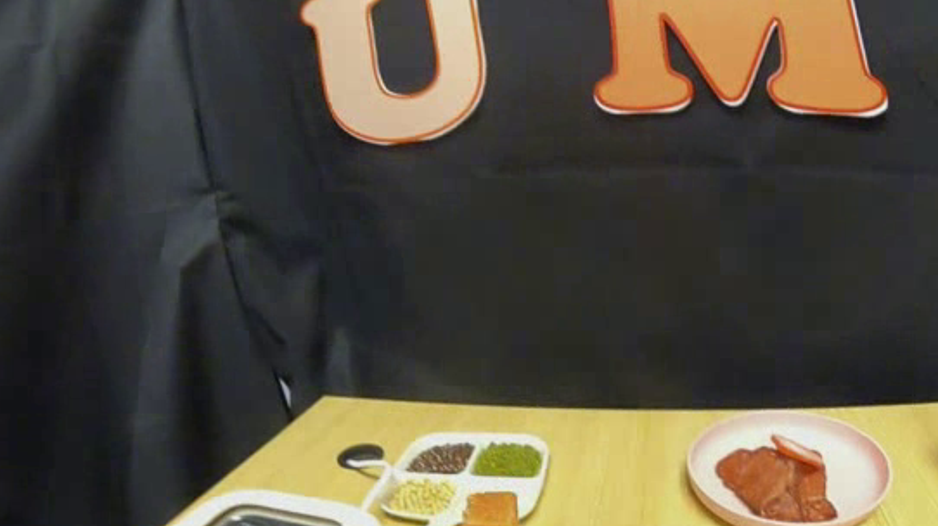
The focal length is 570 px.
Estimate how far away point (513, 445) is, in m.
0.602
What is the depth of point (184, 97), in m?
0.842
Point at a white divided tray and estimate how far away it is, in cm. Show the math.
Location: (381, 500)
Edges: (379, 478), (546, 478)
Size in pixels = 546 - 379 = 167 px
Physical size ≈ 16.7 cm
Distance from the camera = focal length × physical size / size in pixels = 570 × 16.7 / 167 = 57.0 cm
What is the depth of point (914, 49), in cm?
45.2
